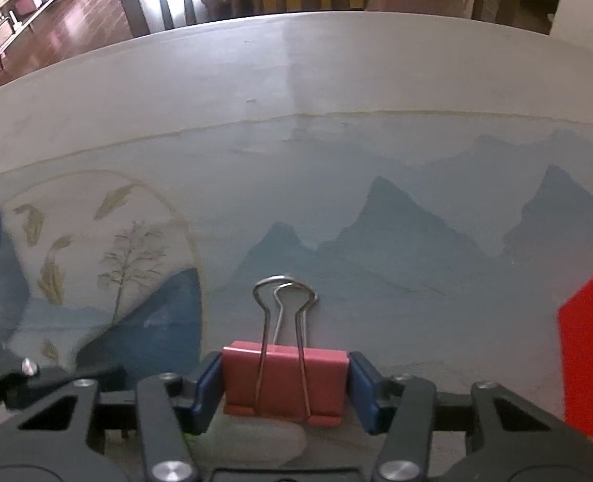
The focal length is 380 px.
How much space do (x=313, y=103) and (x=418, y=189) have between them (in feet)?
0.34

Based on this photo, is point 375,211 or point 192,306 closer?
point 192,306

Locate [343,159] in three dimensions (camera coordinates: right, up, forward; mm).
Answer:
(29, 50, 235)

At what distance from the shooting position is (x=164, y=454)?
5.7 cm

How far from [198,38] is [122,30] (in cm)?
245.2

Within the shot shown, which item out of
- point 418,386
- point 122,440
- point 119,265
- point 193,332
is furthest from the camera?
point 119,265

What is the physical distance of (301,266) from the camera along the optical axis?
19.6 centimetres

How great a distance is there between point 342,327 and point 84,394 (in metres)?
0.12

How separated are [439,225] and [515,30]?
326 millimetres

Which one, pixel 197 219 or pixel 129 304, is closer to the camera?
pixel 129 304

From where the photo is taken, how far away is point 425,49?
12.22 inches

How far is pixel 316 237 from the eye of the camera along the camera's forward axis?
205mm

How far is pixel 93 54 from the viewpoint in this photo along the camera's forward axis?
0.36 metres

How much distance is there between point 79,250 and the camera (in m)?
0.21

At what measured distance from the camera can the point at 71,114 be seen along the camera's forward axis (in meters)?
0.29

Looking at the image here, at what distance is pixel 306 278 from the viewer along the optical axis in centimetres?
19.3

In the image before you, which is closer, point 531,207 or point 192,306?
point 192,306

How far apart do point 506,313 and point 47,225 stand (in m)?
0.28

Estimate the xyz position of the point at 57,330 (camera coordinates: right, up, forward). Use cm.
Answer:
(-13.4, -4.8, 18.3)

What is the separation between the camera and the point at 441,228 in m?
0.20

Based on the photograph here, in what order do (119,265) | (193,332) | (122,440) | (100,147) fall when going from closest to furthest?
(122,440) < (193,332) < (119,265) < (100,147)

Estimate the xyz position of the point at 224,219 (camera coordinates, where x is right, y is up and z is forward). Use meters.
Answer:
(-0.040, 0.012, 0.215)

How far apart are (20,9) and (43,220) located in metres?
3.52
